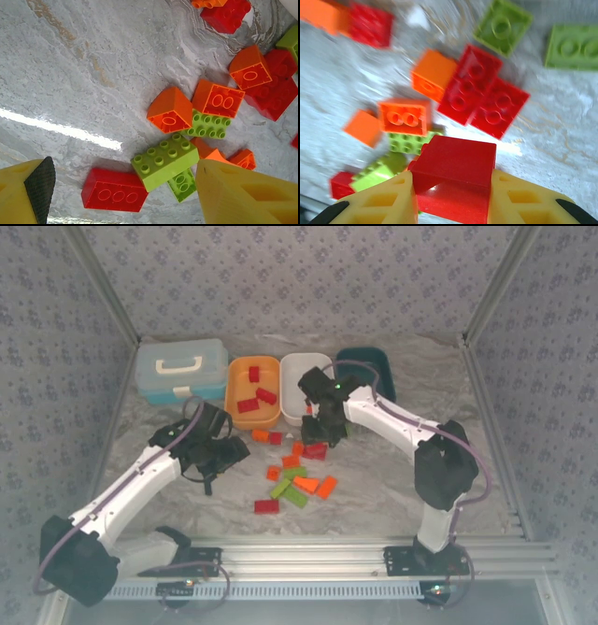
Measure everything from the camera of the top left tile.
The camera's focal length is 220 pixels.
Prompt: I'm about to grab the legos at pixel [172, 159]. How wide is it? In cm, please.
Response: 3.5 cm

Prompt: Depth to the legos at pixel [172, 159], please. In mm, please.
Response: 217 mm

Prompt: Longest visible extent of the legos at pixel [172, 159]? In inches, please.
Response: 2.5 in

